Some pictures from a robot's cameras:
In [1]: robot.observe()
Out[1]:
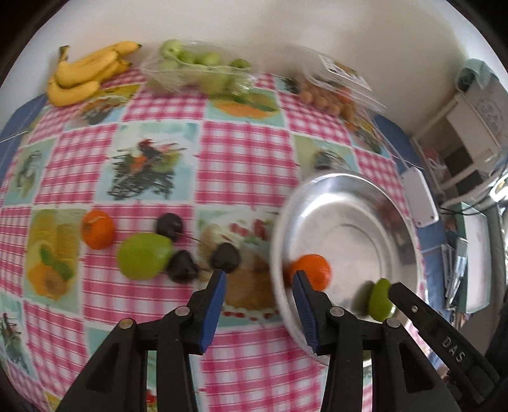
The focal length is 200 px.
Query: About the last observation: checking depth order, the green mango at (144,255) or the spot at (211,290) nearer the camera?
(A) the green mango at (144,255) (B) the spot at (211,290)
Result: (B)
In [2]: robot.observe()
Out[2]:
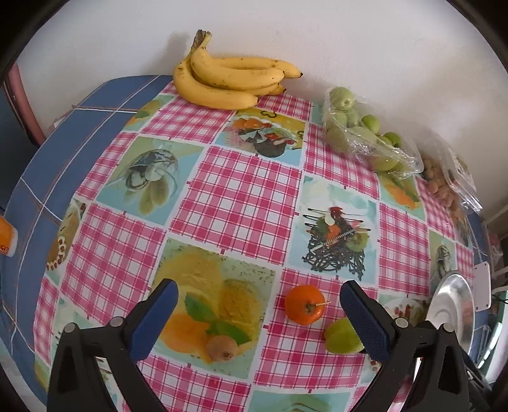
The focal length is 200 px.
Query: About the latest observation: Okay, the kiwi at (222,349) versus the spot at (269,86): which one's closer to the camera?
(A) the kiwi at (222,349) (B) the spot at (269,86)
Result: (A)
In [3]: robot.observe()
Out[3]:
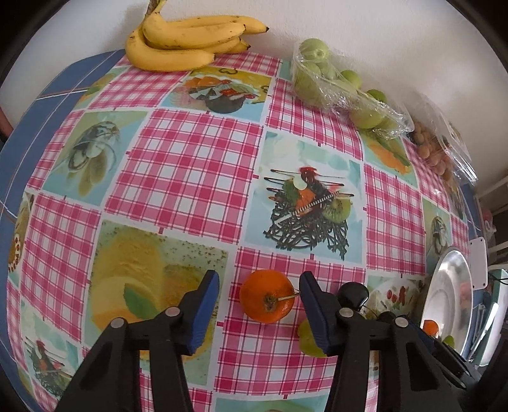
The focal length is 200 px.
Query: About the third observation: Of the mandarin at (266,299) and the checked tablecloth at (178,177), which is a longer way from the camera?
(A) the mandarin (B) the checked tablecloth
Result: (B)
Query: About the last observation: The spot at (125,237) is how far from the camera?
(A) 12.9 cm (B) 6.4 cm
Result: (A)
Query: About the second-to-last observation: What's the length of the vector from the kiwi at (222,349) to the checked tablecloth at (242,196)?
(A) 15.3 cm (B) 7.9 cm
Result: (A)
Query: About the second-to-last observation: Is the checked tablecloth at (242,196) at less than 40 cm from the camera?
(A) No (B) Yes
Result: (B)
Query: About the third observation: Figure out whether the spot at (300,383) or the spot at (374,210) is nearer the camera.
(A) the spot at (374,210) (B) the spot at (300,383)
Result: (B)
